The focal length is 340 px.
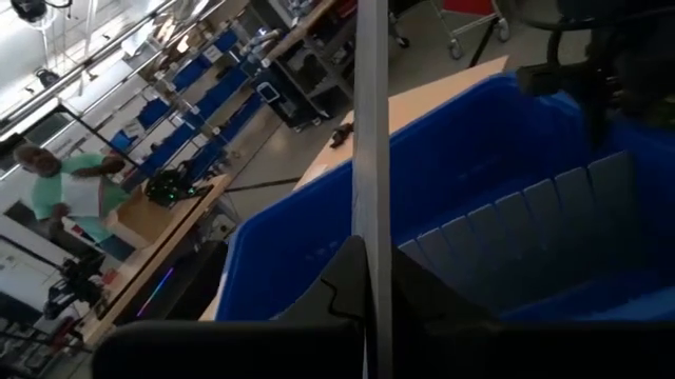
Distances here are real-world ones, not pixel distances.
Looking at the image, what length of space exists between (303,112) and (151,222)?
2.239 meters

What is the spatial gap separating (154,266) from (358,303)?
7.678ft

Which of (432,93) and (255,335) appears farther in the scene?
(432,93)

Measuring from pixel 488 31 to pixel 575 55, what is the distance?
111.3 cm

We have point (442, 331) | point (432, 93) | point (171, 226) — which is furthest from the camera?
point (171, 226)

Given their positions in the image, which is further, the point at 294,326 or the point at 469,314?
the point at 469,314

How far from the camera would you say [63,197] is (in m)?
2.317

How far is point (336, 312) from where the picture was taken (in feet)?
0.199

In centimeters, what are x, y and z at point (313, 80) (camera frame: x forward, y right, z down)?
(381.5, -29.2, -125.5)

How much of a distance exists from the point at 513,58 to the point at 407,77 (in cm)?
106.6

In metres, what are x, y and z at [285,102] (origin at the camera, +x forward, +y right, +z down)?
(4.034, -0.645, -1.064)

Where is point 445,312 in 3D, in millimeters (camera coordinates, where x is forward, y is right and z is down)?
(61, 19, 22)

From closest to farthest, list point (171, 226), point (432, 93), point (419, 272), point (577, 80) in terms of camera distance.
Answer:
1. point (419, 272)
2. point (577, 80)
3. point (432, 93)
4. point (171, 226)

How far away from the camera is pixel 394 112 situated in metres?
1.223

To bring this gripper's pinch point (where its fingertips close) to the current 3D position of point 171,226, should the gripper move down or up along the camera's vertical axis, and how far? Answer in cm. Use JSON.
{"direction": "down", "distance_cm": 21.3}

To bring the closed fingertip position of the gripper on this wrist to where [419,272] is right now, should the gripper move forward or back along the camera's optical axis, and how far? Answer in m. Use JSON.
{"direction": "back", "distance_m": 0.031}

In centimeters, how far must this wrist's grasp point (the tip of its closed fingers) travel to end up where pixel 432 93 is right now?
113.3

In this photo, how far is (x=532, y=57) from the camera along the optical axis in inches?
87.46

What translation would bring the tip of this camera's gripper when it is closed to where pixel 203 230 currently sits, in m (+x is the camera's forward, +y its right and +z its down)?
(2.263, -0.964, 0.243)

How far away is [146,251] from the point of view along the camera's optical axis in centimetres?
223.6

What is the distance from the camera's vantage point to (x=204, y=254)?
197.8 centimetres

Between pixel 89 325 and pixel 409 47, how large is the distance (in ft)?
12.271

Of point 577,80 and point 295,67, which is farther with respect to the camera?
point 295,67

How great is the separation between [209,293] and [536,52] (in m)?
2.519

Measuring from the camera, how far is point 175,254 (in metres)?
2.207

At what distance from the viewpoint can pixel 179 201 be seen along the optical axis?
2554 mm

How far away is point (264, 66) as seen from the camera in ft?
12.051
